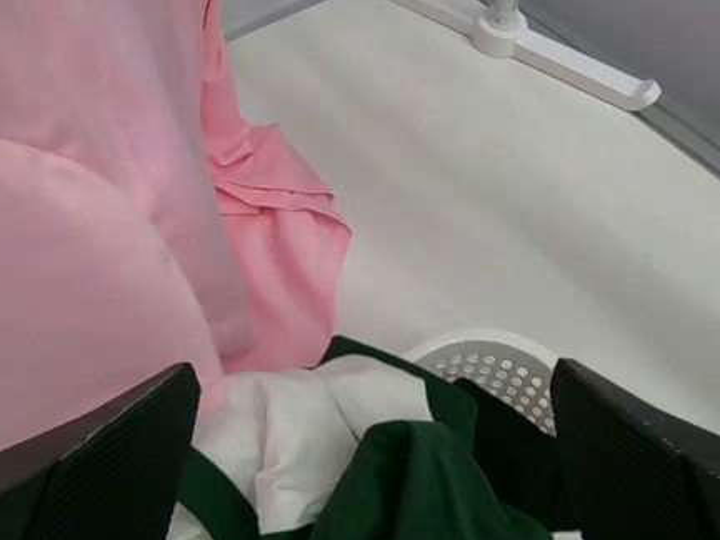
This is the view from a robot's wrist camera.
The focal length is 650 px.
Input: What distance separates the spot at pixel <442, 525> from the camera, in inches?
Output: ~11.9 inches
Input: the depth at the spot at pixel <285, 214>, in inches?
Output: ~23.0 inches
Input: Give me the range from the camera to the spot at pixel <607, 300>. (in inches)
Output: ~22.0 inches
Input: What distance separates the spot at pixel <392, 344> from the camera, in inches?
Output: ~20.6 inches
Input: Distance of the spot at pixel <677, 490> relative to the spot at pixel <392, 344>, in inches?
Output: ~17.4 inches
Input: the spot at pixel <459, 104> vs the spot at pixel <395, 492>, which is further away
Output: The spot at pixel <459, 104>
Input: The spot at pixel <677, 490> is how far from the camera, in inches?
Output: ~3.3 inches
